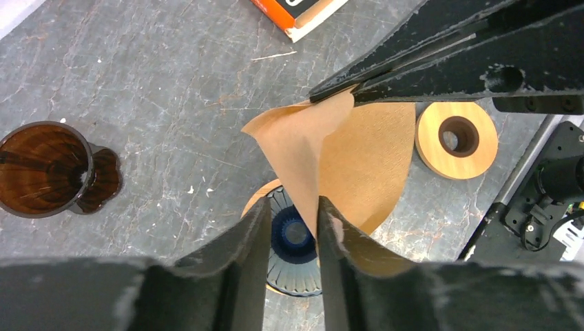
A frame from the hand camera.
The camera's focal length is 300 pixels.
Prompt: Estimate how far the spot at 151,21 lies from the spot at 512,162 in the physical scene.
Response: Approximately 584 mm.

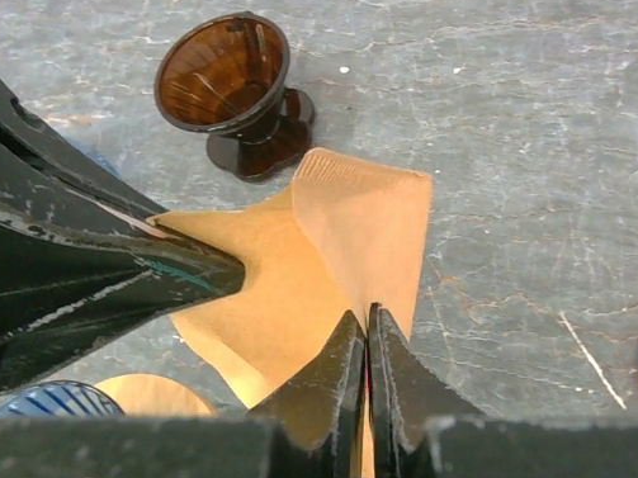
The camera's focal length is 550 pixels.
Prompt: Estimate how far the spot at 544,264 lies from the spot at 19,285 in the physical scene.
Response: Approximately 315 mm.

